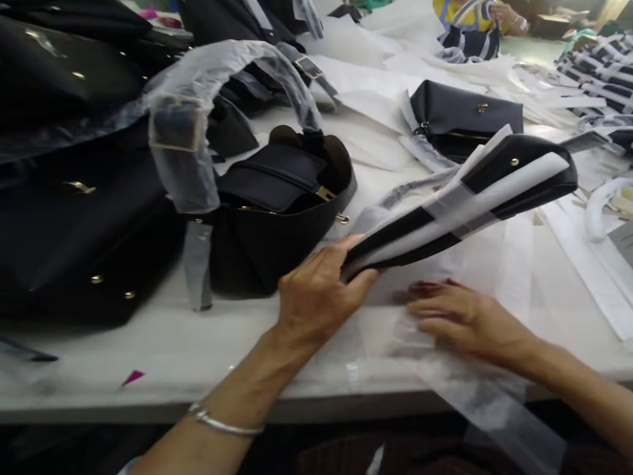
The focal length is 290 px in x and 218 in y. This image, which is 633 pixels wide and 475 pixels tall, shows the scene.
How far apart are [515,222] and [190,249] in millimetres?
475

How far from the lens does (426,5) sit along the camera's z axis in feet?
2.17

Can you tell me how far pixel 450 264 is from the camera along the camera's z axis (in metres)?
0.42

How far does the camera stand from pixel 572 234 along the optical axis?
16.37 inches

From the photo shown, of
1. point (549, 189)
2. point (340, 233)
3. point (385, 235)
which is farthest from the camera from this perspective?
point (340, 233)

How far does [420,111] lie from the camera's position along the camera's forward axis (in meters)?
0.53

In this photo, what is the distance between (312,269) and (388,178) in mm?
328

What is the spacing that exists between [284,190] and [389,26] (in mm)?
844

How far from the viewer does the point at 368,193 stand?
0.52 meters

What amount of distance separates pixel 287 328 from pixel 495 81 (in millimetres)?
1076

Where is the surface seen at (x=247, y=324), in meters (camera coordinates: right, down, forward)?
(-0.069, 0.127, 0.413)

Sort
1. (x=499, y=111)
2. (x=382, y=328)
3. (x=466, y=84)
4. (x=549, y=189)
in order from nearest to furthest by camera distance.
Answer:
(x=549, y=189) < (x=382, y=328) < (x=499, y=111) < (x=466, y=84)

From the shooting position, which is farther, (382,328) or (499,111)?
(499,111)

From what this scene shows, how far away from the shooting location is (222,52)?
0.745ft

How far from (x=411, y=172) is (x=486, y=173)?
1.059 ft

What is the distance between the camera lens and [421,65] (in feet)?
2.33

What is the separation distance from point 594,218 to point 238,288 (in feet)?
1.92

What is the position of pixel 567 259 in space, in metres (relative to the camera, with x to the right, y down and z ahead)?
(0.389, 0.058, 0.390)

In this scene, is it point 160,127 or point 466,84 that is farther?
point 466,84

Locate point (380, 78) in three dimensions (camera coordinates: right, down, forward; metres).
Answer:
(0.143, -0.525, 0.647)

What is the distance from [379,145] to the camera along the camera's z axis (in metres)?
0.59

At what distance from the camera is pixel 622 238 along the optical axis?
1.243ft

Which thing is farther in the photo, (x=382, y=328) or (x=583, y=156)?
(x=583, y=156)
